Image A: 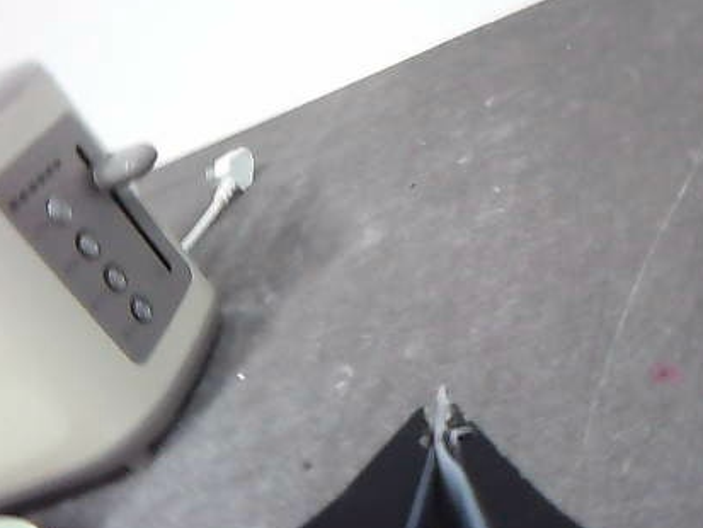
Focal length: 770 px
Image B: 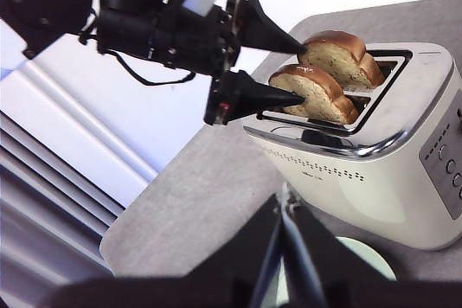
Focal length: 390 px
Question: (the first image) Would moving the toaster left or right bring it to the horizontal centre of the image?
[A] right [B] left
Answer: [A] right

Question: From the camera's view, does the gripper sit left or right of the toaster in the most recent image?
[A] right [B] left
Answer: [B] left

